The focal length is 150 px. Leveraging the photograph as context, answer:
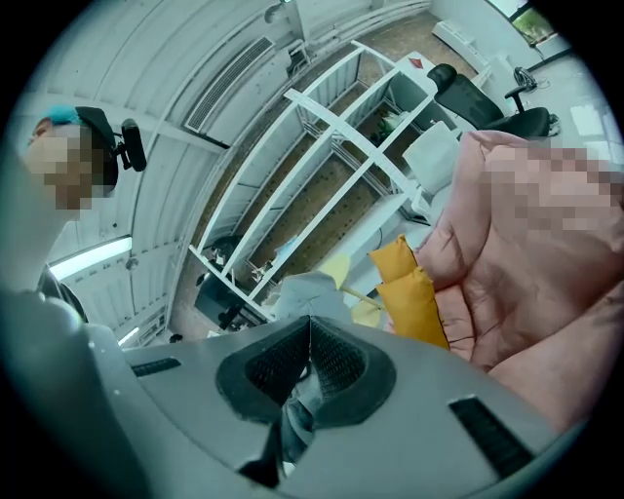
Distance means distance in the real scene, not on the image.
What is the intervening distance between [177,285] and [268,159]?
364.1 cm

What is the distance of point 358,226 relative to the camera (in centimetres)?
174.3

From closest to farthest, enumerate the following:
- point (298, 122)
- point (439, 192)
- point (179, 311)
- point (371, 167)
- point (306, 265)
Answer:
point (439, 192) < point (298, 122) < point (371, 167) < point (306, 265) < point (179, 311)

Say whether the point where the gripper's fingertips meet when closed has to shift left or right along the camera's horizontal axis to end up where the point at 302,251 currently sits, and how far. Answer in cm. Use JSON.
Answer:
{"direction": "left", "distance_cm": 13.6}

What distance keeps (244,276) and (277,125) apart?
223.8 centimetres

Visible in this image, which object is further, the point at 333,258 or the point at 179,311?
the point at 179,311

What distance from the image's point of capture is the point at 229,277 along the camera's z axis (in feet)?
6.047

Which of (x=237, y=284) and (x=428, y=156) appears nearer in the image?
(x=428, y=156)

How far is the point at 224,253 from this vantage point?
1.552 metres

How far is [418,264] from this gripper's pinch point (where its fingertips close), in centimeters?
64.9

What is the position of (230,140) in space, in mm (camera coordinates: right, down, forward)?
(-1127, -1497, 1607)

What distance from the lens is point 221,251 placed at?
1536 mm

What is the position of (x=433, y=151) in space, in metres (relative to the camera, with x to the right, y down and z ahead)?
(0.987, -0.798, 0.867)

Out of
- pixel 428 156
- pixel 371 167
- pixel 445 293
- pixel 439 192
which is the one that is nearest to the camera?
pixel 445 293

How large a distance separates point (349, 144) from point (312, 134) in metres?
0.491

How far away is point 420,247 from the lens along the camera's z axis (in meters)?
0.580

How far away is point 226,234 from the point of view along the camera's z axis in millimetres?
2047

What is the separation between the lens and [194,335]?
3378 mm

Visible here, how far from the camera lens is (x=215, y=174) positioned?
6.027ft

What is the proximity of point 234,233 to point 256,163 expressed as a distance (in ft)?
4.074

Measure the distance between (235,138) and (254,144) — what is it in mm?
291

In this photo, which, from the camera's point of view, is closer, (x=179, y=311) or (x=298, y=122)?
(x=298, y=122)

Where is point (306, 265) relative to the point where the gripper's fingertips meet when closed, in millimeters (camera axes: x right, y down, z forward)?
(-80, 197, 2123)

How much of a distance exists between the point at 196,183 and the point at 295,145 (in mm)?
1806

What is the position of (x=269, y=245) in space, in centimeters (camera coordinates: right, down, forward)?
(-65.5, -6.3, 220.4)

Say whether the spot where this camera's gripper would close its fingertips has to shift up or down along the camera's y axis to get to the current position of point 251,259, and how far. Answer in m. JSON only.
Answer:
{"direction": "down", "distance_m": 0.121}

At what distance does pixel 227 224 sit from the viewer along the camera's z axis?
1856mm
